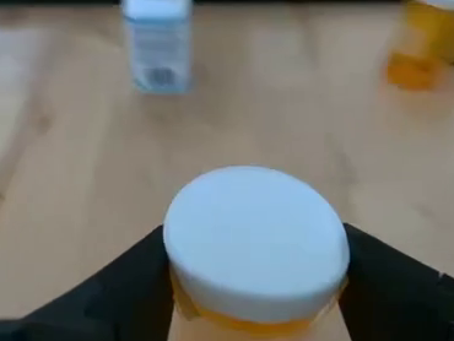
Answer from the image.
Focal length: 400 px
If a function returns true when its first argument is farther from the camera, does `check(the white bottle at (150,15), the white cap at (255,238))` return true? Format: JSON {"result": "yes"}
A box must be placed so both the white bottle at (150,15) and the white cap at (255,238) are to its left in the image. Which one should it sit just beside, the white cap at (255,238) or the white bottle at (150,15)? Format: JSON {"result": "the white cap"}
Would denying that the white bottle at (150,15) is to the right of the white cap at (255,238) be a mistake? Format: JSON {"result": "no"}
